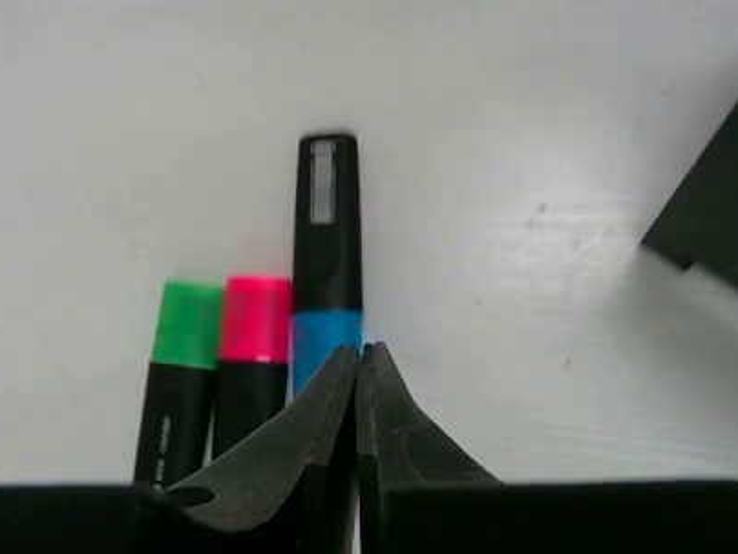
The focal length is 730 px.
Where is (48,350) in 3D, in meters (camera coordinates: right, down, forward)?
(-0.134, 0.031, 0.304)

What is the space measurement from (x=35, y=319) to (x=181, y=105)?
11.1 centimetres

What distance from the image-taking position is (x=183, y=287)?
284mm

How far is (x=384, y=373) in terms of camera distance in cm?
12.2

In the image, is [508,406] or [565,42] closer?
[508,406]

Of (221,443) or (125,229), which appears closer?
(221,443)

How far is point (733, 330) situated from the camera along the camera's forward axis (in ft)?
0.829

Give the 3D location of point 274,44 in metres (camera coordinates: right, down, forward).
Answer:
(-0.041, -0.101, 0.314)

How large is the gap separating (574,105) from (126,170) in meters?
0.190

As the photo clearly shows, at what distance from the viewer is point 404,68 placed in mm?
299

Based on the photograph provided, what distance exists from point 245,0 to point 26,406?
0.649 feet

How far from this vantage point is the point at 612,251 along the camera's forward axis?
267 mm

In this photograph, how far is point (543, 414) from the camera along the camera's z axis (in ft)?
0.852

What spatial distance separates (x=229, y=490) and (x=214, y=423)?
202 mm

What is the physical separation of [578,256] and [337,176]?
0.318ft

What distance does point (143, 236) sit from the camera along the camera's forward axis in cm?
30.7

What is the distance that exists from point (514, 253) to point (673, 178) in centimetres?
6.6

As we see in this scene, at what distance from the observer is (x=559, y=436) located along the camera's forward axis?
0.257 meters

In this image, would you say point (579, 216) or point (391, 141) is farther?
point (391, 141)

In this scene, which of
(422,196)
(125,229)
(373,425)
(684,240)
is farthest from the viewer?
(125,229)

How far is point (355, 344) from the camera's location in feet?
0.885

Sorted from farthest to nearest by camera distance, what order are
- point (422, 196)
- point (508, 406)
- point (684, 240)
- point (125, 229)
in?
point (125, 229) → point (422, 196) → point (508, 406) → point (684, 240)

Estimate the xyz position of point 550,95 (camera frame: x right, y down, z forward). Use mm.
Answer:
(72, -72, 284)
